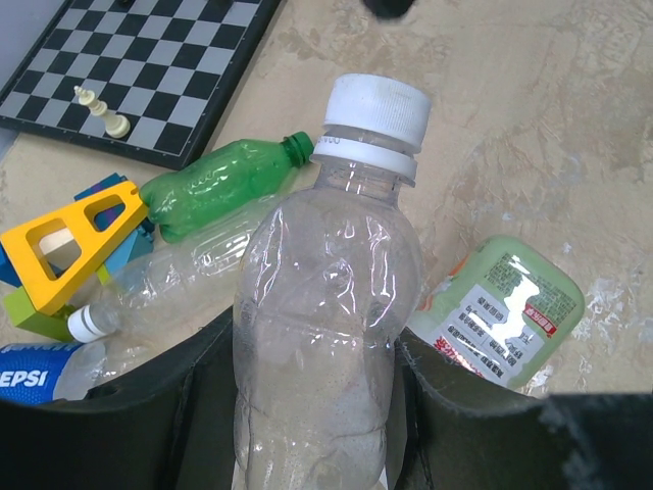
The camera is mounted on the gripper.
(1) Measuring sideways from the white cap at (83, 329), which edge of the frame, left or right, could a ruler reach in the shortest distance?
Solution: left
(2) Which side of centre, left or right, is the only one the white cap at (83, 329) is absent from?
Solution: right
(3) Turn the image a quarter turn anticlockwise: which of the green cap at (298, 145) or the white cap at (83, 329) is then nearer the right-hand edge?
Solution: the white cap
